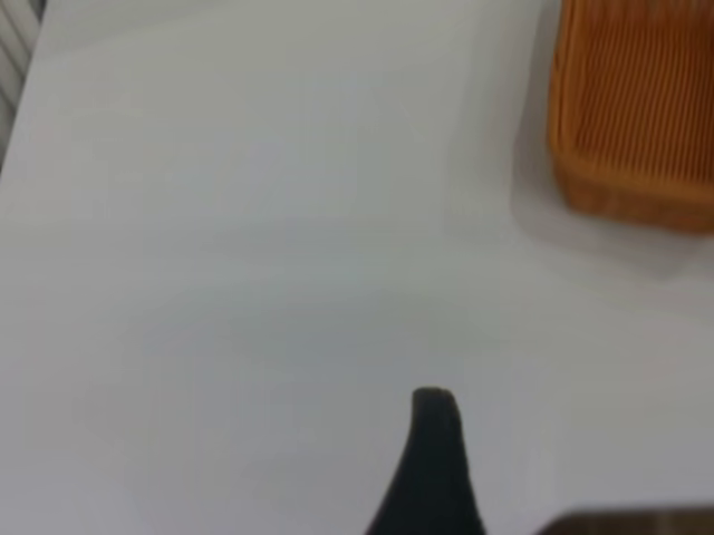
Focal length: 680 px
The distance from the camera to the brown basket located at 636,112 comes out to 0.61 metres.
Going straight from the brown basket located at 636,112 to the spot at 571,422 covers 0.29 metres.
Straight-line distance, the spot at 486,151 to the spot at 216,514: 0.38 metres.
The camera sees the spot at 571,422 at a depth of 0.50 metres.
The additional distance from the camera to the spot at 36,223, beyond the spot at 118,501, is 0.10 metres.
